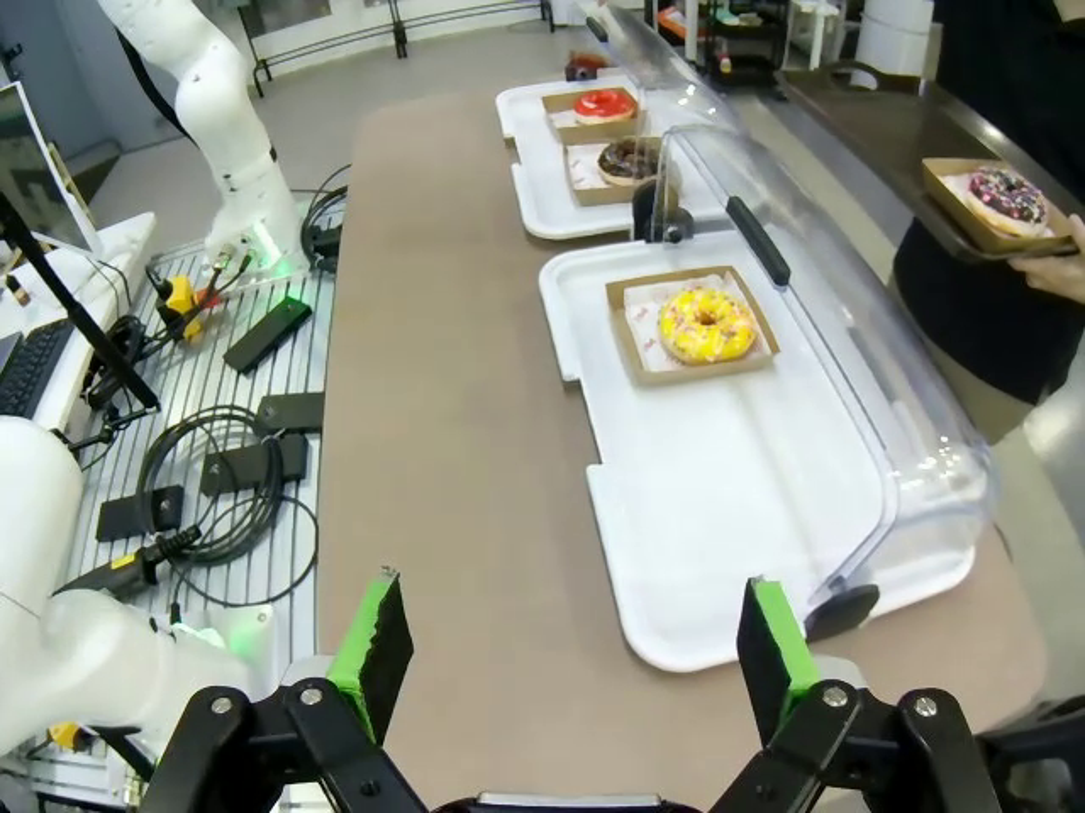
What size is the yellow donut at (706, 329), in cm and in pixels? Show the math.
Real span ≈ 9.3 cm
Edges: (660, 326), (755, 326)
Apparent span = 755 - 660 = 95 px
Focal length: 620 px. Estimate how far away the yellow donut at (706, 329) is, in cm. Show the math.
Depth = focal length · real span / apparent span = 620 · 9.3 / 95 = 60.7 cm
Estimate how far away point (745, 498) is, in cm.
49.4
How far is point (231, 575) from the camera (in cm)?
66.1
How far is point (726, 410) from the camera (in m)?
0.55
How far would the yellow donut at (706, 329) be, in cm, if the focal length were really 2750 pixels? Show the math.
Depth = focal length · real span / apparent span = 2750 · 9.3 / 95 = 269.2 cm
